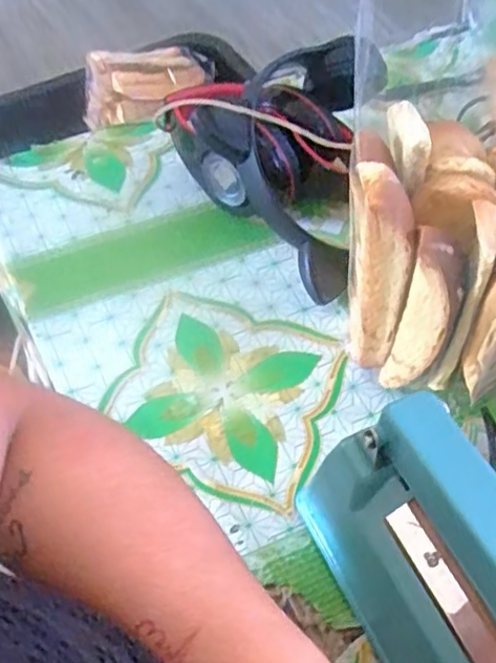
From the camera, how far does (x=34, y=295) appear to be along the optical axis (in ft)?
1.73

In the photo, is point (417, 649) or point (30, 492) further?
point (417, 649)

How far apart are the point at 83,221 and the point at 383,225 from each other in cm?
28.5

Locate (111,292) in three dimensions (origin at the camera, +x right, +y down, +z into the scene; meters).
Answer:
(-0.101, -0.028, 0.530)

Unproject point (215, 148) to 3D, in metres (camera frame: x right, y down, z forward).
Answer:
(-0.023, -0.135, 0.530)

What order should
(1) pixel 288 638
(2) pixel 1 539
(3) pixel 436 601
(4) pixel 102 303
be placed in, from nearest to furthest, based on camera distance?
(1) pixel 288 638
(2) pixel 1 539
(3) pixel 436 601
(4) pixel 102 303

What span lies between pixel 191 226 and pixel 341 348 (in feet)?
0.55

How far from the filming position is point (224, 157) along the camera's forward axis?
528mm

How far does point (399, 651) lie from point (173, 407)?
212 mm

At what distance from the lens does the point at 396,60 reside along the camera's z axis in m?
0.70

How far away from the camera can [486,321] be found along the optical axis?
404 millimetres

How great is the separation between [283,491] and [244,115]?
0.848 feet

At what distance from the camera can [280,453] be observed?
17.53 inches

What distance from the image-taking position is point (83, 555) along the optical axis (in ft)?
0.86

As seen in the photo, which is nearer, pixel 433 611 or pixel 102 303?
pixel 433 611

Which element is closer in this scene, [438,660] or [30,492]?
[30,492]

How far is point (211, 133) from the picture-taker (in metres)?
0.52

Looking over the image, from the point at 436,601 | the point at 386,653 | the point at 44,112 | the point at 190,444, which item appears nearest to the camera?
the point at 436,601

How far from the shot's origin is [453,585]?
0.33 metres

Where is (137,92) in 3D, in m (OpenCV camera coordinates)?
(-0.155, -0.338, 1.033)

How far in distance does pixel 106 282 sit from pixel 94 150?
0.465 feet

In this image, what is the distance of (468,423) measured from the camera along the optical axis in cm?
46.0

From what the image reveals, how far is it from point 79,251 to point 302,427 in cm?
23.1
